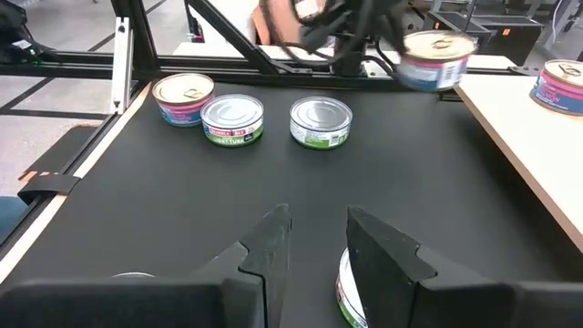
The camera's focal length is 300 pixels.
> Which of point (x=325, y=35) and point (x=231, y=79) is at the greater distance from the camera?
point (x=231, y=79)
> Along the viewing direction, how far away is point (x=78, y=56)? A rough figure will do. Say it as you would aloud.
five hundred fifty-one millimetres
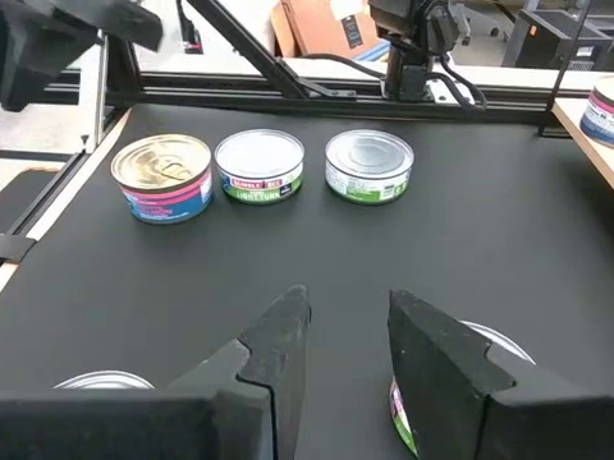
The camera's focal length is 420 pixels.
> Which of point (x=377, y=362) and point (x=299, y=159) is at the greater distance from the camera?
point (x=299, y=159)
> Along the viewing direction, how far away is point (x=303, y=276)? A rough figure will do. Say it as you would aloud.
three hundred thirty-one millimetres
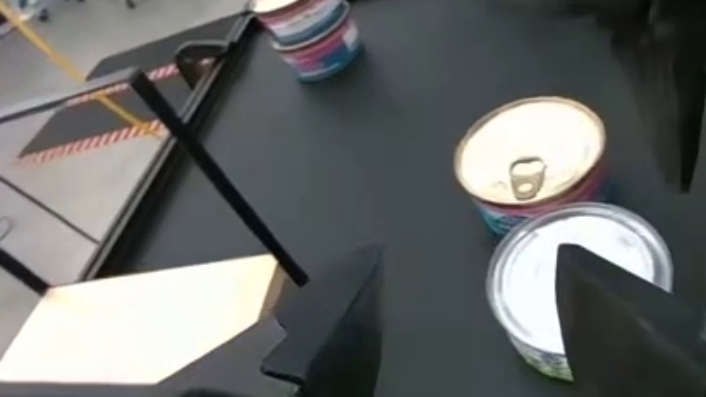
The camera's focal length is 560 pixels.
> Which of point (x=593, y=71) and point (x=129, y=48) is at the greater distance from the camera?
point (x=129, y=48)
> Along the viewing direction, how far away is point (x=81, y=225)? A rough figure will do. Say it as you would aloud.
two thousand three hundred ninety-five millimetres
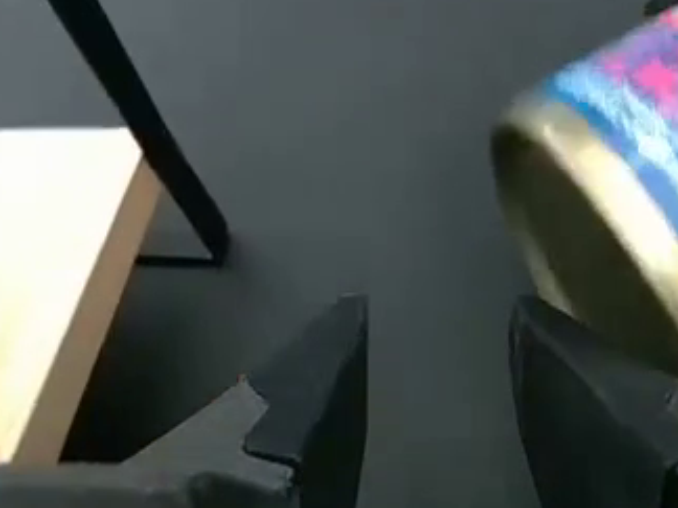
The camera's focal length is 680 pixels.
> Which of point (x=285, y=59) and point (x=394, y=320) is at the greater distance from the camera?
point (x=285, y=59)
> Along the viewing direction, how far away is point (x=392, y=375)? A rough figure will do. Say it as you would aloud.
one hundred fifty-eight millimetres
